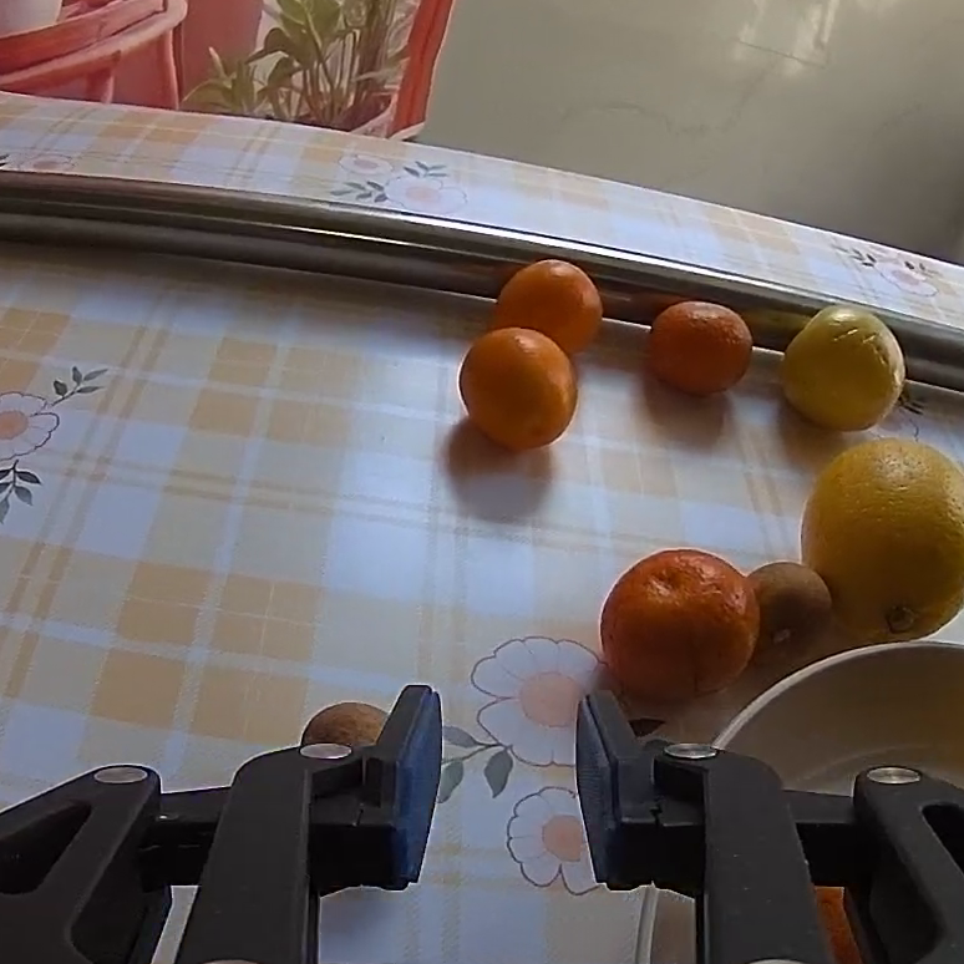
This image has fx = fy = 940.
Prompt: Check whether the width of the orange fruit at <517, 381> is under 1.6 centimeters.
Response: no

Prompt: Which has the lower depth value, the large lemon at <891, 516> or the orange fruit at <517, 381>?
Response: large lemon

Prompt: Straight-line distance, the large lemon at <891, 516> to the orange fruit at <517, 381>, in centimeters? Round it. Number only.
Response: 11

